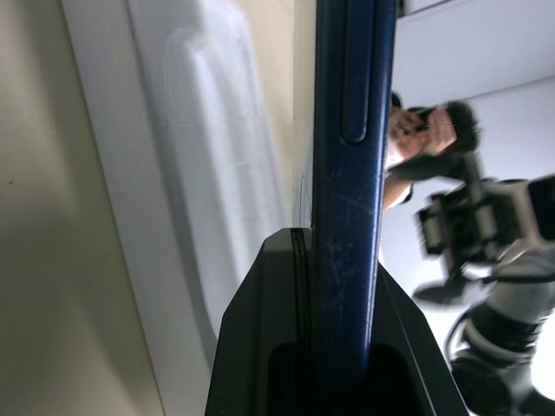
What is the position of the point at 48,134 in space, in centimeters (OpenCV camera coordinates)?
(-6.7, -2.2, 9.8)

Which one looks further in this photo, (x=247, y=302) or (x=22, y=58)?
(x=22, y=58)

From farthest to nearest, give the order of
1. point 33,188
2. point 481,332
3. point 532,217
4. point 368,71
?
1. point 481,332
2. point 532,217
3. point 33,188
4. point 368,71

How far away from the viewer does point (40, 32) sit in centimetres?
10.0

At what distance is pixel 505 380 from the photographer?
13.00 inches

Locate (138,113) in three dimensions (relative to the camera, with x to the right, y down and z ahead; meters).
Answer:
(-0.048, -0.032, 0.115)

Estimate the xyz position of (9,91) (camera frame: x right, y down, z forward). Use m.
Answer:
(-0.072, -0.031, 0.090)

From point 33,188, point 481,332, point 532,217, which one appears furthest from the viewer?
point 481,332

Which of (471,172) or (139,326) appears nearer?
(139,326)

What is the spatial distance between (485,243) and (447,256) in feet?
0.08

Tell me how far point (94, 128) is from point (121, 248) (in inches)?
1.60

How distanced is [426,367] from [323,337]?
1.8 centimetres

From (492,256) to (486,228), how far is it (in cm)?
1.9

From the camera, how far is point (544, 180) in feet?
0.71

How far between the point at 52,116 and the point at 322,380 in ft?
0.34

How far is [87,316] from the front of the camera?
99 millimetres

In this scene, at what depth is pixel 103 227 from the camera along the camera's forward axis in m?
0.11

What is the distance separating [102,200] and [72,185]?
0.01 m

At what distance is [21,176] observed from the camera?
0.09 metres

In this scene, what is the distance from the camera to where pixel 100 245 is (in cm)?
10.6

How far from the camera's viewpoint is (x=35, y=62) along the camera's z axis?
0.318ft

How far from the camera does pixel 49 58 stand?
0.333 ft

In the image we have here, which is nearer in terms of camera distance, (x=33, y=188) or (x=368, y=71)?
(x=368, y=71)
